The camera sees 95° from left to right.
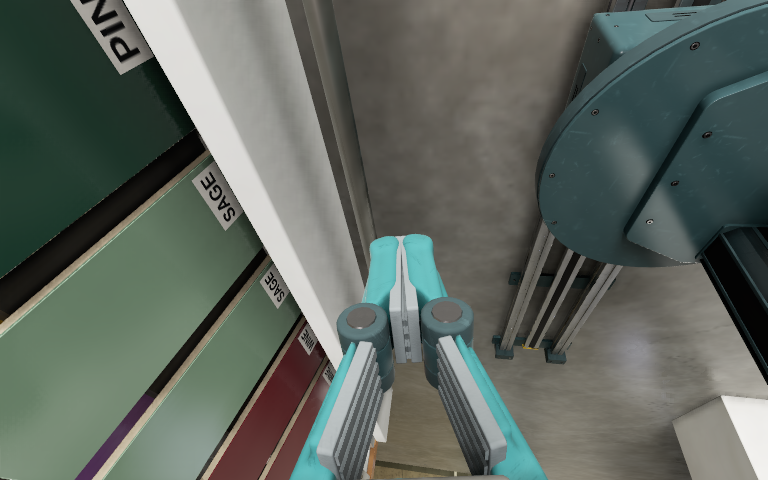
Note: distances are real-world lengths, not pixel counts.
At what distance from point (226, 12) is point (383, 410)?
549 millimetres

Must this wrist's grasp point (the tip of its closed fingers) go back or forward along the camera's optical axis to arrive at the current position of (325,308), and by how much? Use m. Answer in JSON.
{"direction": "forward", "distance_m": 0.126}

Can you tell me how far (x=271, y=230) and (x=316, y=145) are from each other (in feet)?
0.24

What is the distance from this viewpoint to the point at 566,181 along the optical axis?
1.729 ft

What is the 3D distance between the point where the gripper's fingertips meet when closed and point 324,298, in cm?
13.6

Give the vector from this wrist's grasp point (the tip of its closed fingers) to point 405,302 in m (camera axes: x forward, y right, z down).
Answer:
(-0.027, -0.001, 0.004)

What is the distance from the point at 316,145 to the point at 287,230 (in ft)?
0.23

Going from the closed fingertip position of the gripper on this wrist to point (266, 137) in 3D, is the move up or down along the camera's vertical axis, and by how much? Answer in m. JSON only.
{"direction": "up", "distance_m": 0.065}

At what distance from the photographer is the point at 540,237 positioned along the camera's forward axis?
910mm

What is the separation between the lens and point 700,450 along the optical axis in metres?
1.68

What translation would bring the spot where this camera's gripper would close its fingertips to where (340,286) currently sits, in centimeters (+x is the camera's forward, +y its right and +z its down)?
(16.2, -4.5, 2.4)

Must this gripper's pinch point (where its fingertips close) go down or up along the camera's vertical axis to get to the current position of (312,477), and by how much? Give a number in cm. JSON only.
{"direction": "down", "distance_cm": 3.4}

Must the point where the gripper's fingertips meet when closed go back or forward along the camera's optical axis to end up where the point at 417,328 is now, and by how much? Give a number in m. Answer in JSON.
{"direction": "back", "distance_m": 0.028}

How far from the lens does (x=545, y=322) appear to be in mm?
1252

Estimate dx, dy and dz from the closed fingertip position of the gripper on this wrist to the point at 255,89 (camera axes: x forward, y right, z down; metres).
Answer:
(0.022, -0.065, -0.083)

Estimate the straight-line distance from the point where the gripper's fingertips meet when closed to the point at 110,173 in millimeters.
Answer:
170

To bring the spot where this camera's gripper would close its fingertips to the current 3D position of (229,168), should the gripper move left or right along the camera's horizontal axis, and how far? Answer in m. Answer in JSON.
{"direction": "left", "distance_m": 0.078}

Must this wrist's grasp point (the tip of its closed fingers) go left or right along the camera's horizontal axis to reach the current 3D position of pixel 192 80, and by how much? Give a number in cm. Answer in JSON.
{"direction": "left", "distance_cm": 7.8}

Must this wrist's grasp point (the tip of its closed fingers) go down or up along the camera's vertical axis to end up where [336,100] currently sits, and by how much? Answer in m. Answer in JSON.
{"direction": "up", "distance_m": 0.082}

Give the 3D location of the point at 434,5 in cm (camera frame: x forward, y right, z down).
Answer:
(58.4, 8.4, -39.1)
